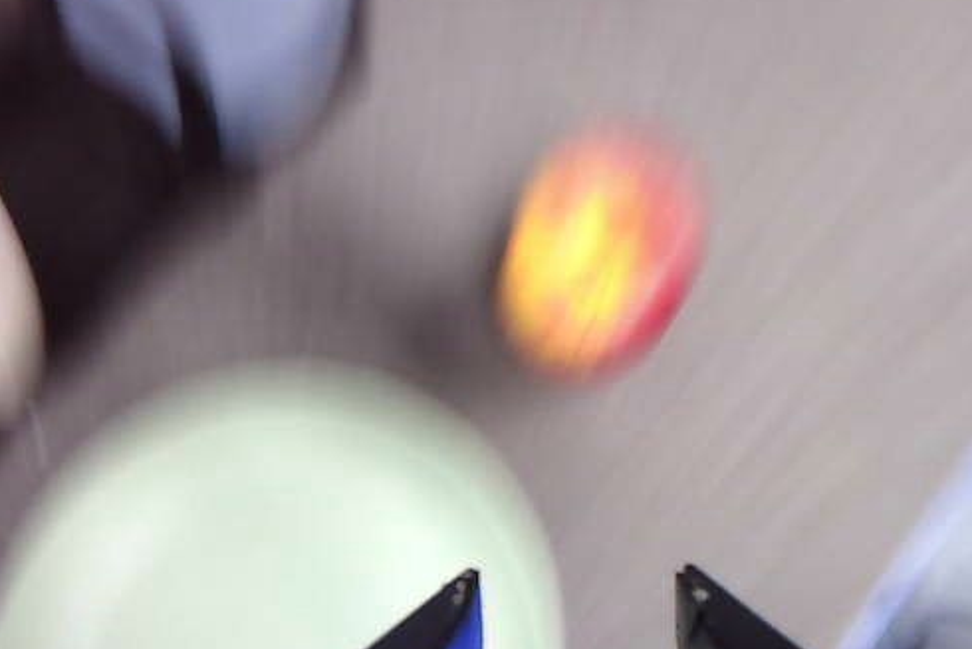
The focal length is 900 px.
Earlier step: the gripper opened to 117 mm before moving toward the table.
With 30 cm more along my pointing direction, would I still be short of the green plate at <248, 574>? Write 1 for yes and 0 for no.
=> 0
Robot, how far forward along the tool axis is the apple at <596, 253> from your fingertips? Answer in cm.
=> Roughly 20.7 cm.
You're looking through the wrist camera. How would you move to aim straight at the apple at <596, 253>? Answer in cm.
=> Translate 0.5 cm right and 1.5 cm up.
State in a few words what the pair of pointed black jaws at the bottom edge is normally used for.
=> gripping and picking up objects
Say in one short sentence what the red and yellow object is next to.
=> The red and yellow object is next to the pale green round object.
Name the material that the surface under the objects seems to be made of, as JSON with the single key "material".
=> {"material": "wood"}
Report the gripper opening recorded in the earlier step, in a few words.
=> 117 mm
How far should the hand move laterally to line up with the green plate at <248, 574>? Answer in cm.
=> Close to 12.5 cm left.
